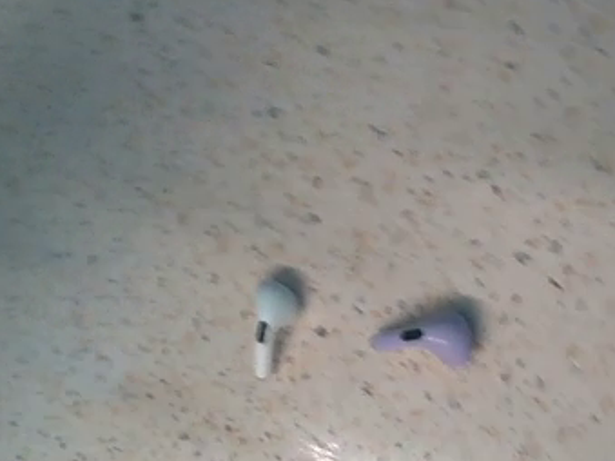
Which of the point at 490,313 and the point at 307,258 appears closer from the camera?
the point at 490,313

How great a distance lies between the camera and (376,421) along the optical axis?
8.65 inches

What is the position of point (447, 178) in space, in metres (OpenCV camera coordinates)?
(0.042, -0.015, 0.209)

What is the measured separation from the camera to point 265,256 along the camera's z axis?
0.798ft

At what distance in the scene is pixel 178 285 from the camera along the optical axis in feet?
0.86

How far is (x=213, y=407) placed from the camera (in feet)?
0.83

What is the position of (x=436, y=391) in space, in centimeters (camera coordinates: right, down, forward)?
(3.9, 4.8, 20.9)

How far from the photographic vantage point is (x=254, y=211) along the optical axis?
0.807ft

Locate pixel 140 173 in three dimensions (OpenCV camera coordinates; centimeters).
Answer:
(-6.0, -2.1, 27.4)

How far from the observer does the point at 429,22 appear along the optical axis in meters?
0.21

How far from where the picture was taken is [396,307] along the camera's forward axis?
0.712 feet

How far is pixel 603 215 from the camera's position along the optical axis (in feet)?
0.60

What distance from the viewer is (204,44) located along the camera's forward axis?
25.9 cm

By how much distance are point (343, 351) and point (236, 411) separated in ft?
0.16

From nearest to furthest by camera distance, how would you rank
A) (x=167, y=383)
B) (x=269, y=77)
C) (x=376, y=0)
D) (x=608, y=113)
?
(x=608, y=113) → (x=376, y=0) → (x=269, y=77) → (x=167, y=383)

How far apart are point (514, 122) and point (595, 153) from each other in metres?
0.03

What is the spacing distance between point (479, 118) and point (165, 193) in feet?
0.39

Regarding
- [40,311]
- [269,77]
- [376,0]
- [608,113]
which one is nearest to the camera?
[608,113]

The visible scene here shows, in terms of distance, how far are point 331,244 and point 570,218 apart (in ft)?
0.25

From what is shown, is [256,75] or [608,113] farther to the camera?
[256,75]

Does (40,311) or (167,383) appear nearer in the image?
(167,383)

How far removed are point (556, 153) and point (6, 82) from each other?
0.23m

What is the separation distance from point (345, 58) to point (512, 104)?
0.06 m
